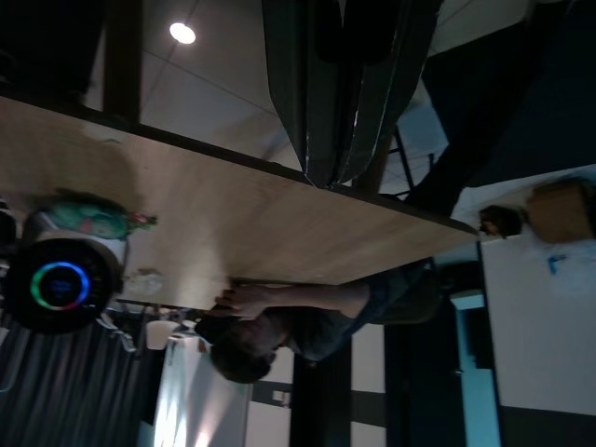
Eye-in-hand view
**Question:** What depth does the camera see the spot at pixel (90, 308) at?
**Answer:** approx. 562 mm

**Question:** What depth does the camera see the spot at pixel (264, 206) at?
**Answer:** approx. 513 mm

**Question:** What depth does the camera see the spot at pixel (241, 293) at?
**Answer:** approx. 942 mm

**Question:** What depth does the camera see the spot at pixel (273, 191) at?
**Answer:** approx. 470 mm

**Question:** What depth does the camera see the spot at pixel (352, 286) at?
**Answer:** approx. 968 mm

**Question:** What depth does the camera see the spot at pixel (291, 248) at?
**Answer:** approx. 682 mm

